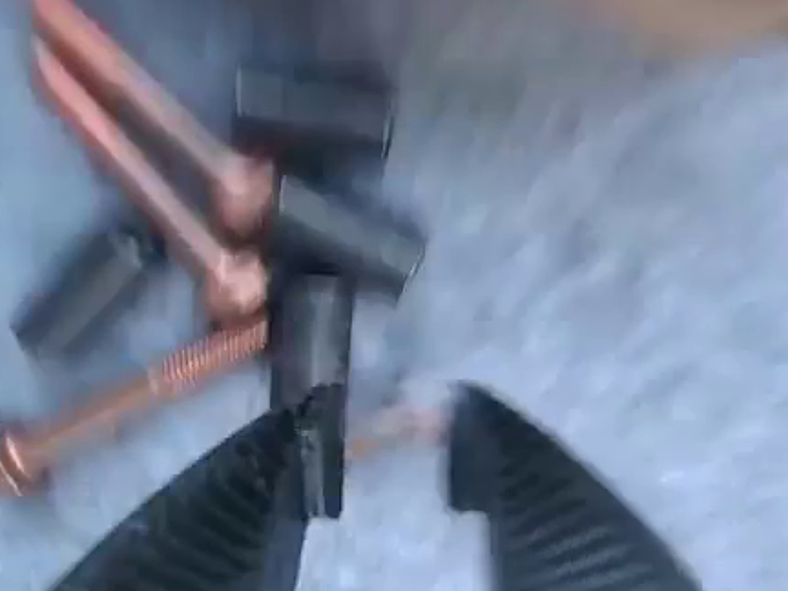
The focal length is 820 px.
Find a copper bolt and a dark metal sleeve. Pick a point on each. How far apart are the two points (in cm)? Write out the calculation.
Copper bolt: at (15, 458), depth ≈ 18.8 cm
Dark metal sleeve: at (101, 276), depth ≈ 17.9 cm
Difference across the image ≈ 4.8 cm
Depth difference = 18.8 - 17.9 = 0.9 cm
Distance = √(difference across the image² + depth difference²) = √(4.8² + 0.9²) = 4.9 cm
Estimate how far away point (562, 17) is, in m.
0.184
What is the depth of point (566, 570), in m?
0.089
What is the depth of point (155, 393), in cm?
18.8
